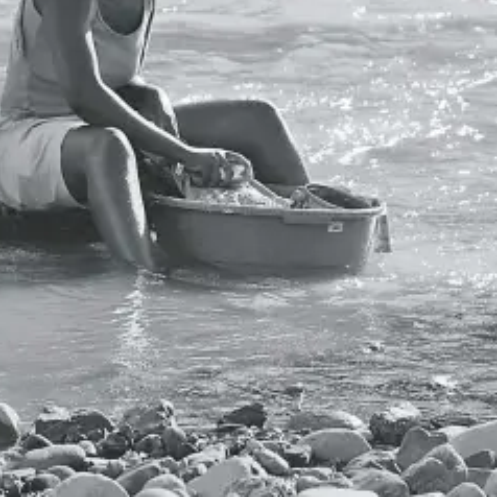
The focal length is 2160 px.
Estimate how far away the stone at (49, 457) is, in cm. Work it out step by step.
Endpoints: (18, 459), (88, 459)
Physical span ≈ 13.9 cm
Span in the image = 88 − 18 = 70 px
Distance from the camera = focal length × physical span / span in the image = 2160 × 13.9 / 70 = 428.9 cm
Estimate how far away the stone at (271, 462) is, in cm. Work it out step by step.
Endpoints: (255, 446), (287, 476)
Physical span ≈ 8.6 cm
Span in the image = √((287 − 255)² + (476 − 446)²) = 44 px
Distance from the camera = focal length × physical span / span in the image = 2160 × 8.6 / 44 = 422.2 cm
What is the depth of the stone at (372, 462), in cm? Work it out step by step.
Endpoints: (343, 469), (400, 471)
Physical span ≈ 11.4 cm
Span in the image = √((400 − 343)² + (471 − 469)²) = 57 px
Distance from the camera = focal length × physical span / span in the image = 2160 × 11.4 / 57 = 432.0 cm
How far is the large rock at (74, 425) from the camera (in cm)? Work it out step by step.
Endpoints: (34, 425), (114, 425)
Physical span ≈ 16.9 cm
Span in the image = 114 − 34 = 80 px
Distance from the camera = focal length × physical span / span in the image = 2160 × 16.9 / 80 = 456.3 cm
